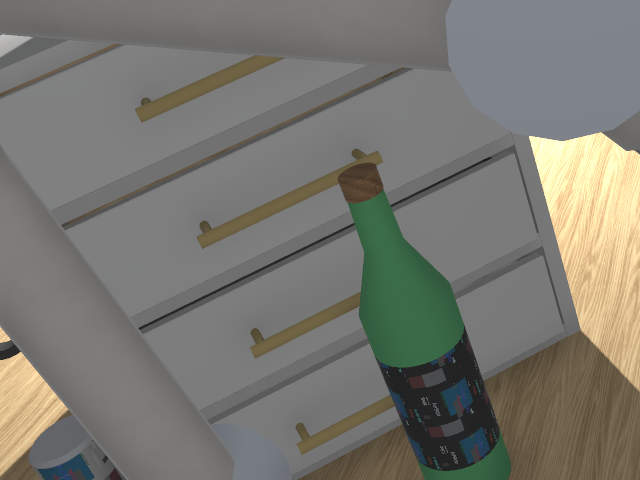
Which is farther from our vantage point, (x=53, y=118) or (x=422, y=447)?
(x=422, y=447)

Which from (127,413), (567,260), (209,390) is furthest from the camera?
(567,260)

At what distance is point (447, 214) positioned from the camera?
2.450 feet

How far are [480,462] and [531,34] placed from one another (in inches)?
17.40

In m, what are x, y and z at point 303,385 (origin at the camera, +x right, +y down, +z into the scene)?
(-0.015, 0.132, 0.760)

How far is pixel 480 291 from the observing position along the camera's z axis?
0.79 m

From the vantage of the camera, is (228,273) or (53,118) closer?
(53,118)

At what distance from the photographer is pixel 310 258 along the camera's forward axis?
2.363ft

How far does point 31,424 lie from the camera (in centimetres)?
108.0

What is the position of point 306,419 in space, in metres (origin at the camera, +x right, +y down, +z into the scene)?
(-0.012, 0.166, 0.773)

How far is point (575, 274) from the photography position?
93.9cm

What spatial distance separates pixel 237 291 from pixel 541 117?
40.3 cm

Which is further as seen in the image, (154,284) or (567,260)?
(567,260)

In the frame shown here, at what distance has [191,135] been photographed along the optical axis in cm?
65.4

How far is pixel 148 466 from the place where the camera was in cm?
59.4

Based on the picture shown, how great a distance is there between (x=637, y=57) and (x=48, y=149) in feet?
1.44

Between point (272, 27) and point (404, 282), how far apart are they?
283 mm

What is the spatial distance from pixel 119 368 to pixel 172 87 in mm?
215

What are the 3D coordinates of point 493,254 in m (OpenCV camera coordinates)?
(0.160, 0.013, 0.776)

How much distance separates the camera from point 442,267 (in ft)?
2.50

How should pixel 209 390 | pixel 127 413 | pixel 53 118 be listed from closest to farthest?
pixel 127 413 < pixel 53 118 < pixel 209 390

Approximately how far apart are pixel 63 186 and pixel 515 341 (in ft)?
1.47

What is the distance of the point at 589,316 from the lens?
865 millimetres
